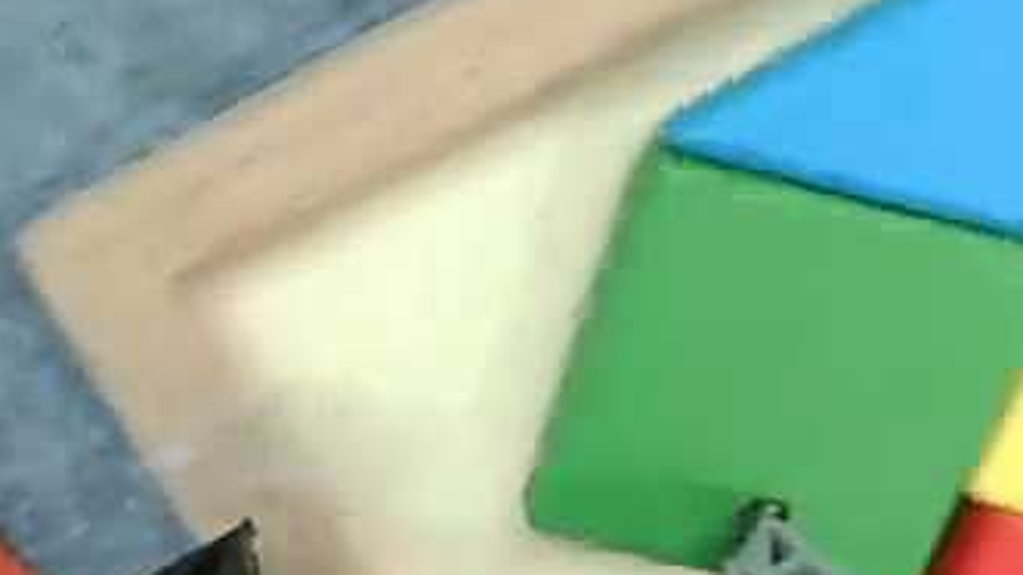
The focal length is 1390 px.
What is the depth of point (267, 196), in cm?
11.7
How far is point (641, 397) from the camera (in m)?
0.120
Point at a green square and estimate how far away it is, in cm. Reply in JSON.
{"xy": [792, 344], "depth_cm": 11.8}
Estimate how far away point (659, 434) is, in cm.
12.1
